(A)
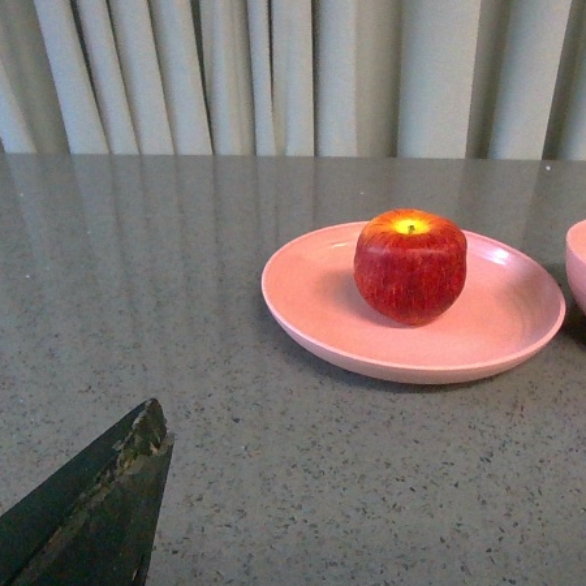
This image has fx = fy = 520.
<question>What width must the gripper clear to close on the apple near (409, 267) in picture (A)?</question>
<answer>~0.070 m</answer>
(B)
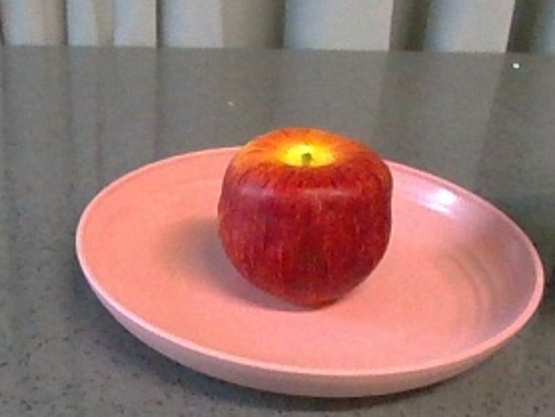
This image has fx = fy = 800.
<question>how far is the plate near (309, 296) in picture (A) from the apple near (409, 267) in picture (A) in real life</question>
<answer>~0.086 m</answer>
